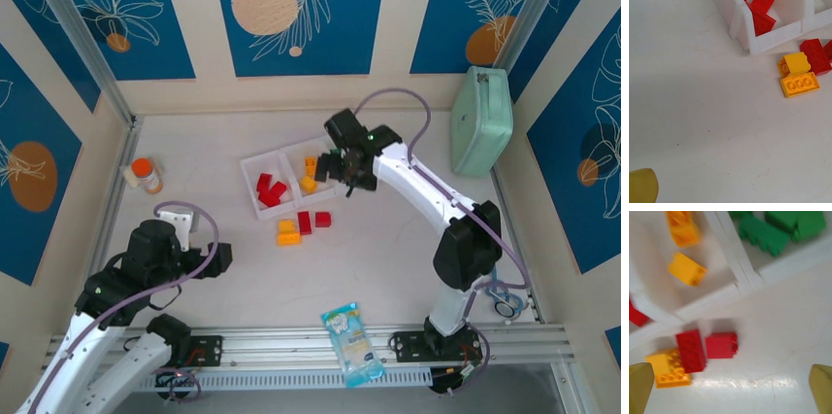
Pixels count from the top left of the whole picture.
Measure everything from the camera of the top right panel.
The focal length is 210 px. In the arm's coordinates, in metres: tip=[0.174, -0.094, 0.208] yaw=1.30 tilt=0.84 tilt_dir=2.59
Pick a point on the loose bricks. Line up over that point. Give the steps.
Loose bricks: pixel (816, 55)
Going straight down, the gripper lands at: (715, 177)
Gap right in the picture ≈ 0.159 m
Gap up in the picture ≈ 0.197 m
Picture right, in the arm's axes = (cos(yaw), sin(yaw)) = (cos(1.30), sin(1.30)) = (0.267, 0.964)
Picture up, in the arm's axes = (-sin(yaw), cos(yaw)) = (-0.964, 0.267)
Move = gap right × picture right + gap up × picture up = 0.159 × (0.267, 0.964) + 0.197 × (-0.964, 0.267) = (-0.147, 0.206) m
Goal = tip + move = (0.174, -0.094) + (-0.147, 0.206) = (0.027, 0.112) m
Distance to move = √((-0.147)² + 0.206²) = 0.253 m
Lined up before moving (within 0.02 m)? 0.253 ≥ 0.02, so no
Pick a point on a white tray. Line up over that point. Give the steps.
White tray: pixel (777, 33)
Going straight down, the gripper lands at: (715, 177)
Gap right in the picture ≈ 0.078 m
Gap up in the picture ≈ 0.208 m
Picture right, in the arm's axes = (cos(yaw), sin(yaw)) = (cos(1.30), sin(1.30)) = (0.267, 0.964)
Picture up, in the arm's axes = (-sin(yaw), cos(yaw)) = (-0.964, 0.267)
Move = gap right × picture right + gap up × picture up = 0.078 × (0.267, 0.964) + 0.208 × (-0.964, 0.267) = (-0.180, 0.131) m
Goal = tip + move = (0.174, -0.094) + (-0.180, 0.131) = (-0.006, 0.037) m
Distance to move = √((-0.180)² + 0.131²) = 0.223 m
Lined up before moving (within 0.02 m)? 0.223 ≥ 0.02, so no
